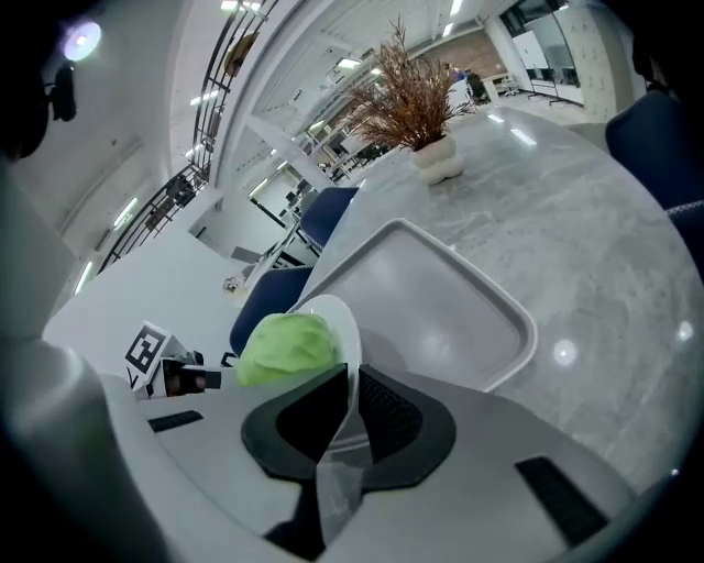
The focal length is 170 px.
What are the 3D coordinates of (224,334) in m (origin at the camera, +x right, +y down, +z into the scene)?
(-2.019, 0.771, 2.229)

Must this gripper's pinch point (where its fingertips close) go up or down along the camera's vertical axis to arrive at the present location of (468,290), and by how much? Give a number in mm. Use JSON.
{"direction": "up", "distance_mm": 49}

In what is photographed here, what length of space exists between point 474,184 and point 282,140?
10.089 feet

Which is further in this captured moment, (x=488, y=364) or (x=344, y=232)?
(x=344, y=232)

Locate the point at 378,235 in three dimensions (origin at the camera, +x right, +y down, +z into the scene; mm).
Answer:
(47, -86, 272)

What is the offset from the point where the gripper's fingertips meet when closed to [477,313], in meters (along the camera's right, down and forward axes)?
(0.119, -0.029, 0.019)

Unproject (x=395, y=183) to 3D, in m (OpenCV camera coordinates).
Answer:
(0.125, -0.293, 0.418)

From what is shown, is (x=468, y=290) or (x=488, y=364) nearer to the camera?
(x=488, y=364)

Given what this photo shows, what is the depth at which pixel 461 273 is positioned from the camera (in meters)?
0.150

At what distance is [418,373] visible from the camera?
136 millimetres

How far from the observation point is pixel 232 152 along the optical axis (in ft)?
7.822

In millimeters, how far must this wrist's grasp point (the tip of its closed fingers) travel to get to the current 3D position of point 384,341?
85

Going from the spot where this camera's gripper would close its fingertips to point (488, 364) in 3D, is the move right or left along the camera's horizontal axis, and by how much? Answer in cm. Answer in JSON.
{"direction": "right", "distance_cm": 11.4}

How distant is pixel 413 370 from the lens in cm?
14.2

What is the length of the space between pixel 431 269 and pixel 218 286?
3.059 m

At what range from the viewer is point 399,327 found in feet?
0.576

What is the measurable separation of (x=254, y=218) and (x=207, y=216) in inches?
59.32

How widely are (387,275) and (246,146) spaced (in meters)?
4.759

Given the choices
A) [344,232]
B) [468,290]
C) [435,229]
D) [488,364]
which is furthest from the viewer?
[344,232]

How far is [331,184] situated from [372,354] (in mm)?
3095

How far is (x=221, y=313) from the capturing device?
225.1 cm

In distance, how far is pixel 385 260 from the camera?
9.77 inches

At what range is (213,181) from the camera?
311.0 cm

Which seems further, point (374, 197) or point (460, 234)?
point (374, 197)

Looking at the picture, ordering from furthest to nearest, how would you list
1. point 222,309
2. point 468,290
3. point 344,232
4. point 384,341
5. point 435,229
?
point 222,309
point 344,232
point 435,229
point 384,341
point 468,290

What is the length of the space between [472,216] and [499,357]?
194 mm

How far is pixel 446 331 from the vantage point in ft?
0.458
